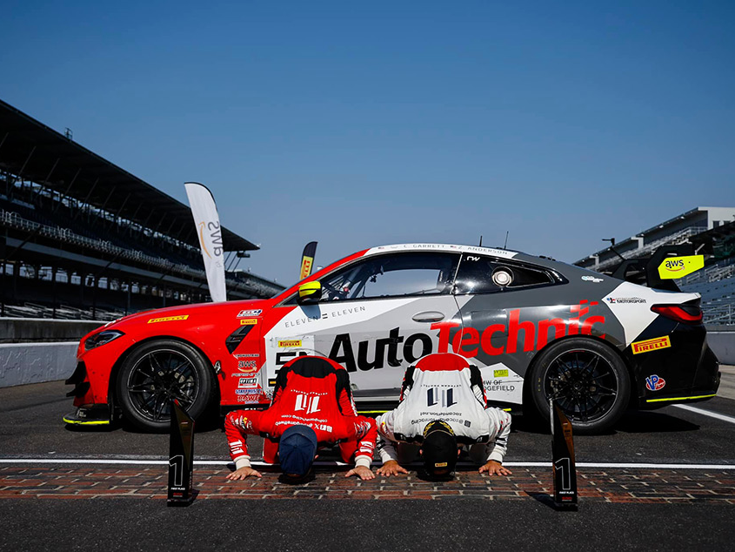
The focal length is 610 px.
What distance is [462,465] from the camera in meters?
4.28

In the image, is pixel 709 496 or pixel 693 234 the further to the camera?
pixel 693 234

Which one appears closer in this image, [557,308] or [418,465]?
[418,465]

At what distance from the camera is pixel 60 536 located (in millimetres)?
2821

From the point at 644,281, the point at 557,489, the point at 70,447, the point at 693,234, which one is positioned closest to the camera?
the point at 557,489

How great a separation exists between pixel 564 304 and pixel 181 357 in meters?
3.35

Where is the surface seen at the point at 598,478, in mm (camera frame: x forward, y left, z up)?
(3815, -1443, -1262)

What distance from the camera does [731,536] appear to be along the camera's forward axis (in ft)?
9.09

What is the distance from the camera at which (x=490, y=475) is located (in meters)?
3.93

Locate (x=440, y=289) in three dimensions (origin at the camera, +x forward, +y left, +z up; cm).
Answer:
(543, -65, -12)

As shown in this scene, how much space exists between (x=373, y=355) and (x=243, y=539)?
8.36ft

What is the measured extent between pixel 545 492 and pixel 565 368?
185 cm

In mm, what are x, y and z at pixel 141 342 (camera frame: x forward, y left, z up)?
(5358, 1982, -584)

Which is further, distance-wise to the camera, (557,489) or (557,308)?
(557,308)

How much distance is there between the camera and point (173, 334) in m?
5.33

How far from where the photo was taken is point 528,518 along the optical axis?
121 inches

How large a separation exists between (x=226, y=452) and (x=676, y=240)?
7199 centimetres

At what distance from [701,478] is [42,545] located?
3696mm

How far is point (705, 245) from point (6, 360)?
2219 inches

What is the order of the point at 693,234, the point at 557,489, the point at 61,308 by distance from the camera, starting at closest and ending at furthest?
the point at 557,489 → the point at 61,308 → the point at 693,234

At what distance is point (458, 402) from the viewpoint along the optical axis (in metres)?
3.87

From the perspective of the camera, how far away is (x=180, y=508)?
10.7 feet

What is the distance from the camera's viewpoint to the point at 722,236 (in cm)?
5196
